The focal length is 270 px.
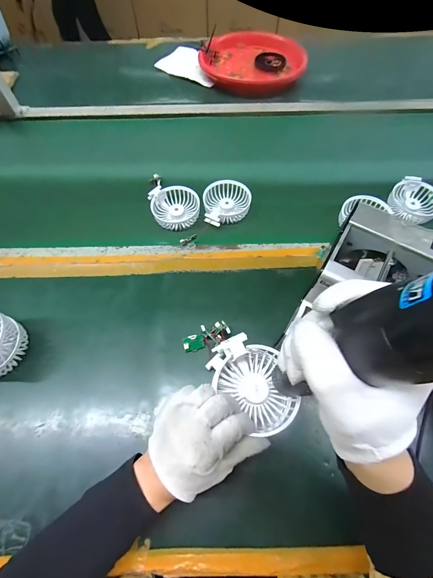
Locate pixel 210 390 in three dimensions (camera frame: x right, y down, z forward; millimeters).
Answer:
(-6, 101, 273)

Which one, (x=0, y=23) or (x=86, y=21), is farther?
(x=86, y=21)

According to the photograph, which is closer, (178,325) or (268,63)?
(178,325)

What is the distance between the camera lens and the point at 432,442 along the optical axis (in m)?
0.35

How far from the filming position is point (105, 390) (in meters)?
0.38

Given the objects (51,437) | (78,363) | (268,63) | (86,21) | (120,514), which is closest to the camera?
(120,514)

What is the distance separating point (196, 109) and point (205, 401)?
26.62 inches

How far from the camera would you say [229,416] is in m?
0.26

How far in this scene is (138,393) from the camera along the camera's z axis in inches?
14.81

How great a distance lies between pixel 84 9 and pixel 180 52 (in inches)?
53.46

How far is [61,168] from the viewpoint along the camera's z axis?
609 mm

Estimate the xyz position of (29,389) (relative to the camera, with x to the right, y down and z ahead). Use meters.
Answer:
(-0.265, 0.141, 0.384)

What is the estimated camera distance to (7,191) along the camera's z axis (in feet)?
1.89

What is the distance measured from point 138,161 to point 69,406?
0.56 metres

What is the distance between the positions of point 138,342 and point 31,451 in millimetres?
185

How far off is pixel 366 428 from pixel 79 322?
408 millimetres

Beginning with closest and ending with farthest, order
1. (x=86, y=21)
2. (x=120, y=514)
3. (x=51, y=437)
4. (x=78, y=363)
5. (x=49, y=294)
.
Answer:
(x=120, y=514) < (x=51, y=437) < (x=78, y=363) < (x=49, y=294) < (x=86, y=21)

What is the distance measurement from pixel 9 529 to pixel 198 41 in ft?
3.63

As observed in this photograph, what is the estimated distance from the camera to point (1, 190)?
57.3cm

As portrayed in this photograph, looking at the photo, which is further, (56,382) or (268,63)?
(268,63)

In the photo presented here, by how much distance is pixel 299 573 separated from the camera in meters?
0.30

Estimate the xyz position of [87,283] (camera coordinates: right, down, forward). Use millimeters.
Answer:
(-218, -9, 459)

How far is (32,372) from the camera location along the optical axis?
1.305 ft
